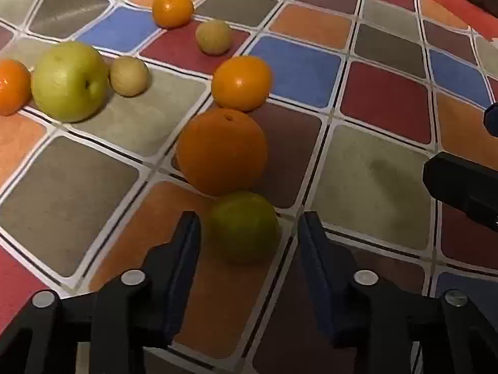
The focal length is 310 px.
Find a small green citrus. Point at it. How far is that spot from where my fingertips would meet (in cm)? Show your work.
Where the fingertips would meet: at (248, 221), depth ≈ 13.1 cm
Small green citrus: at (245, 227), depth ≈ 11.9 cm
Ahead = object depth − fingertip depth = 11.9 − 13.1 = -1.2 cm
Right of the fingertips ≈ -0.1 cm
Down from the fingertips ≈ -0.1 cm
Total distance = √(ahead² + right² + down²) = √((-1.2)² + (-0.1)² + (-0.1)²) = 1.2 cm
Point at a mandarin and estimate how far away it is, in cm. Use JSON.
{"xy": [5, 86], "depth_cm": 15.9}
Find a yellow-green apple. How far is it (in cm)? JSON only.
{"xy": [69, 81], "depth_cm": 14.8}
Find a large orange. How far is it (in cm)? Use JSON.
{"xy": [222, 151], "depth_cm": 13.0}
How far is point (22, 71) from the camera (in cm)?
17.1
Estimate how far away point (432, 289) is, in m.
0.121
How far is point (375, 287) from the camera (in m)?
0.070
